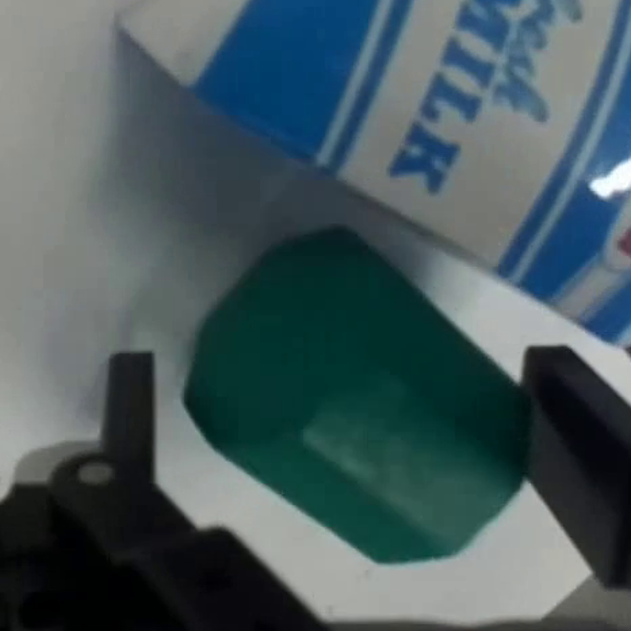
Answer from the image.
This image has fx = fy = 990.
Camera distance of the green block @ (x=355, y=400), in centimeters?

Close to 14.5cm.

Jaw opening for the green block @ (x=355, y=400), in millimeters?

Roughly 38mm.

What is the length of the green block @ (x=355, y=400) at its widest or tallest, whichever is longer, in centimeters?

Around 5.5cm long.

